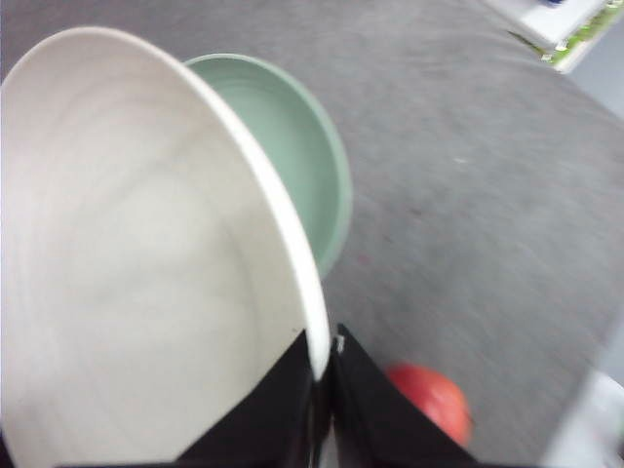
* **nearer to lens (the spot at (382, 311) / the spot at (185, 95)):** The spot at (185, 95).
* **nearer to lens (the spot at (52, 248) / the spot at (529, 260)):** The spot at (52, 248).
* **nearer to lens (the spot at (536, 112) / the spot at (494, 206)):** The spot at (494, 206).
